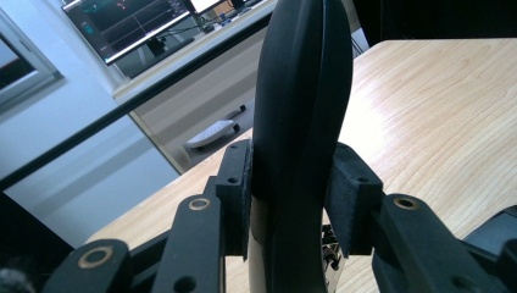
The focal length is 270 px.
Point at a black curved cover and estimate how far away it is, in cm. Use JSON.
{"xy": [304, 81], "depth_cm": 7.6}
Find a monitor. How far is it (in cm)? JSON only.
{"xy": [117, 23], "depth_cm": 159.1}
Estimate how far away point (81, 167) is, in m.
1.302
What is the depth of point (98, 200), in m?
1.383
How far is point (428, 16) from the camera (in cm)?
123.1
